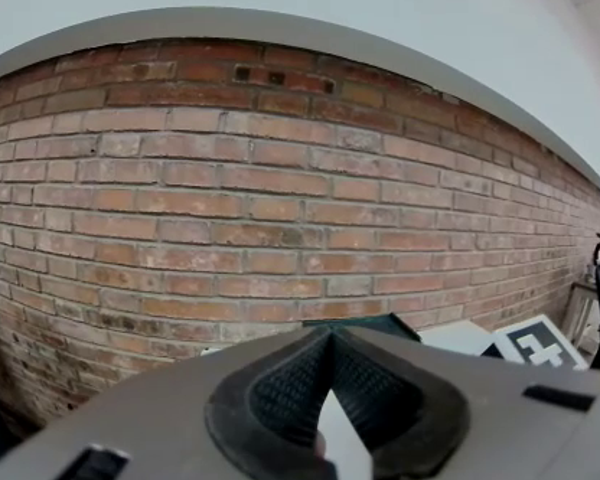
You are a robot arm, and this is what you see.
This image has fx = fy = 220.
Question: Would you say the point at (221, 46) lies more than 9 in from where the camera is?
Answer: yes

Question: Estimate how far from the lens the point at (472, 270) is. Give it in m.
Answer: It's 0.576 m away.

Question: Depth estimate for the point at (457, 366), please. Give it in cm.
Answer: Approximately 5.8 cm.

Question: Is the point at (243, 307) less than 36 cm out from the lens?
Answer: no

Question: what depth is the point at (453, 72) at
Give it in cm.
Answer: About 32.8 cm.

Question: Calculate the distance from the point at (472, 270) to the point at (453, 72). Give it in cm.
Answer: The distance is about 58.4 cm.

